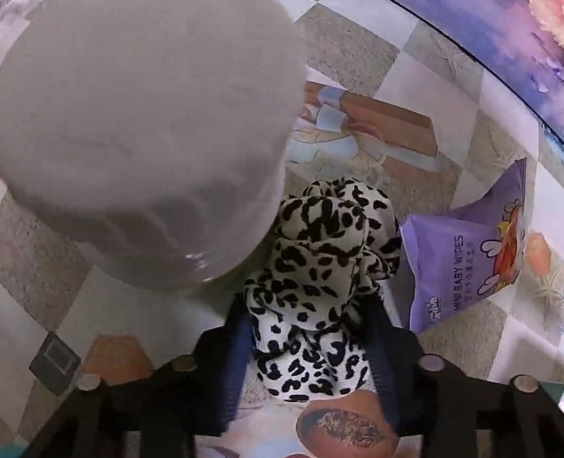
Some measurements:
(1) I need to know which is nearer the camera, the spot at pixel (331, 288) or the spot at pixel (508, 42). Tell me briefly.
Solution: Should be the spot at pixel (331, 288).
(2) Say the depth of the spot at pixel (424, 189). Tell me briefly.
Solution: It's 159 mm away.
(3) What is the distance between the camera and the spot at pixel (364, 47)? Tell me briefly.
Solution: About 178 mm from the camera.
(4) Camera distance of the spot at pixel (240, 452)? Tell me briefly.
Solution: Maybe 113 mm.
